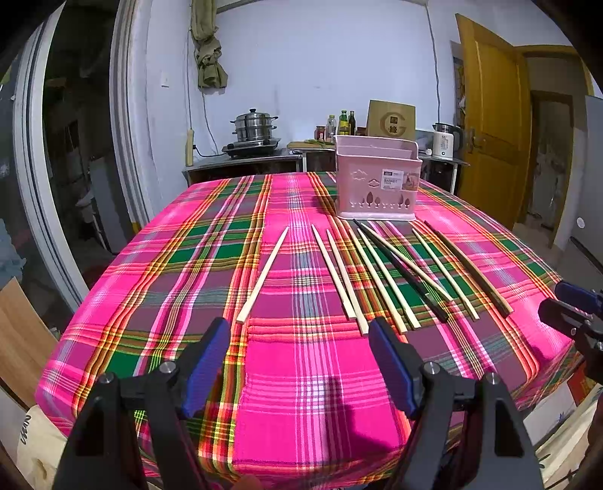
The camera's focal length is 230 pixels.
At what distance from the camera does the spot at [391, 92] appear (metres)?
~1.316 m
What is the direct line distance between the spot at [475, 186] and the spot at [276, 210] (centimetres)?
~163.8 cm
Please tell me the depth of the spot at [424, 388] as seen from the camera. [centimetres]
~6.3 cm
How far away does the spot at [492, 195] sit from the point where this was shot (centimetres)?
~130.1 cm
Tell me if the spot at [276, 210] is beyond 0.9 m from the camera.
No
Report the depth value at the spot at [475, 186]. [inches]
~50.0 in
